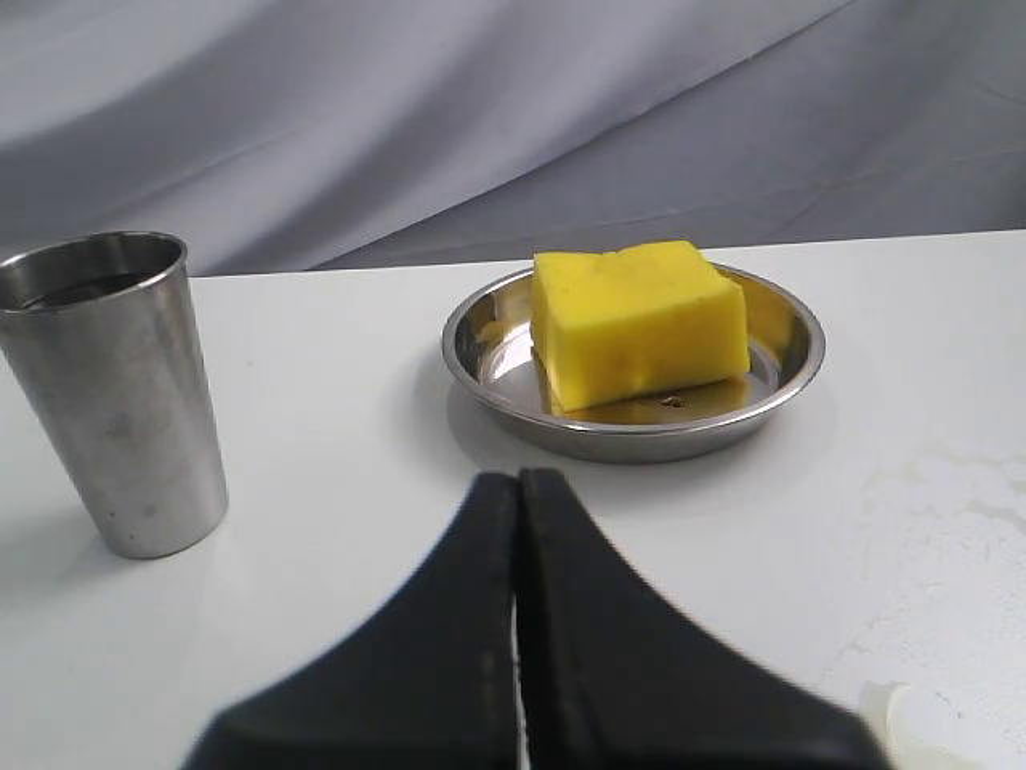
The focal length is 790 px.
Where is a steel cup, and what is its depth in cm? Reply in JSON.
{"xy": [117, 385], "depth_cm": 34.1}
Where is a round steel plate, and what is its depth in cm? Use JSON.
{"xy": [789, 371], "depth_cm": 45.9}
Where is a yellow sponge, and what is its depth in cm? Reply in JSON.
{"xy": [640, 321], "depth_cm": 44.9}
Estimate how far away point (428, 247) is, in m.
1.12
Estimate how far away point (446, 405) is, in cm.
49.2
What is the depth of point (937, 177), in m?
1.11
